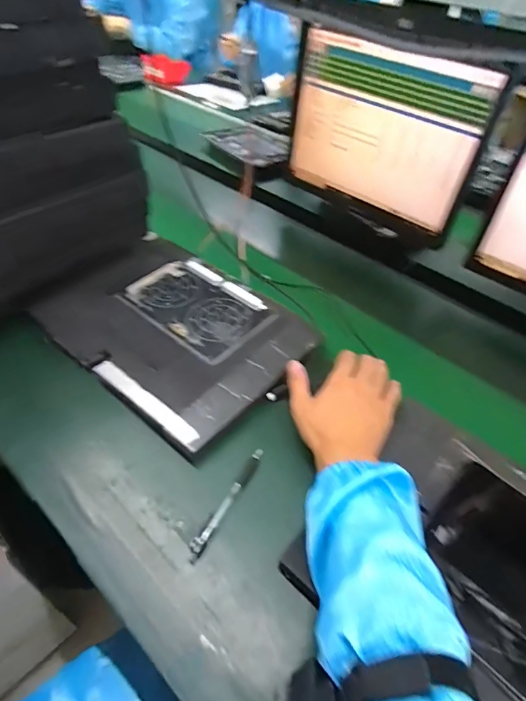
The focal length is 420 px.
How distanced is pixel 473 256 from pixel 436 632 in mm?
600

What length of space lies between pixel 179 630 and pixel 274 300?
42.8 cm

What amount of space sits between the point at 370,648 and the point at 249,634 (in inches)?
5.27

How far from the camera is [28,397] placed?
531 millimetres

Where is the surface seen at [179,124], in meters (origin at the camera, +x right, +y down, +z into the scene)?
(-0.285, -0.777, 1.446)

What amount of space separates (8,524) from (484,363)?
0.911 metres

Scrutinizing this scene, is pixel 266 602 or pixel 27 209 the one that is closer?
pixel 266 602

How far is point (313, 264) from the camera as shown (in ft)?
2.898

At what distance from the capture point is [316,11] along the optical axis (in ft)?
1.401

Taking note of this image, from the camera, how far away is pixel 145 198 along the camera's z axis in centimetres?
65.3

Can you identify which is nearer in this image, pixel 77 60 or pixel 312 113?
pixel 77 60

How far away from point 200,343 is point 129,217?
0.243m

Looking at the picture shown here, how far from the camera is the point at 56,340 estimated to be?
1.851 feet

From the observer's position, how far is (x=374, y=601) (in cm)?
29.5

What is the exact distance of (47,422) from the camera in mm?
518

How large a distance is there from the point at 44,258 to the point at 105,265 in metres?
0.089

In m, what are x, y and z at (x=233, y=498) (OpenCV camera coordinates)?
(-0.032, 0.160, 0.457)

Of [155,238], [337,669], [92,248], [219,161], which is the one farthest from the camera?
[219,161]

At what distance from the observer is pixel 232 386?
0.527m

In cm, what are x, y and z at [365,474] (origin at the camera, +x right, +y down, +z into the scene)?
(9.3, 11.3, 38.1)

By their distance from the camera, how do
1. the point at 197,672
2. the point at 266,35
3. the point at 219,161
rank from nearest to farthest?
1. the point at 197,672
2. the point at 219,161
3. the point at 266,35

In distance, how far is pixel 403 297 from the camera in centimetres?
82.1

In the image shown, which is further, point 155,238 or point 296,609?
point 155,238
